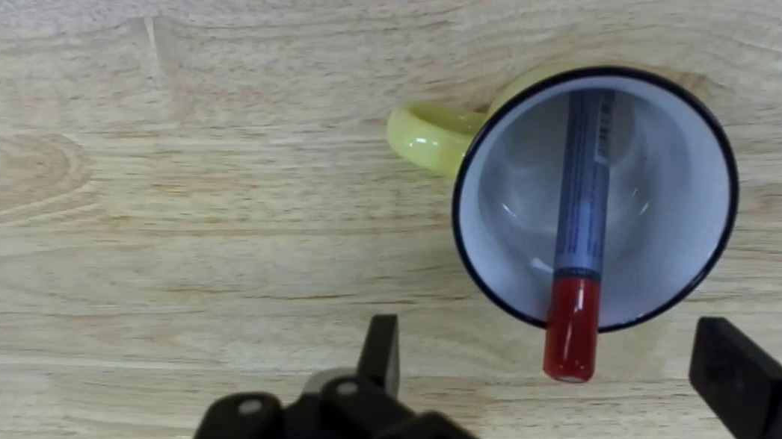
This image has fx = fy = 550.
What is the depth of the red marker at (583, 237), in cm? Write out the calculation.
Physical size ~ 1.7 cm
Endpoints: (557, 235), (604, 239)
Apparent size = sqrt((604 - 557)**2 + (239 - 235)**2) = 47 px
Depth = focal length * physical size / apparent size = 550 * 1.7 / 47 = 19.9 cm
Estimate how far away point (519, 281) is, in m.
0.21
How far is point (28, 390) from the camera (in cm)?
36.6
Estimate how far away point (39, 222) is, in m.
0.31
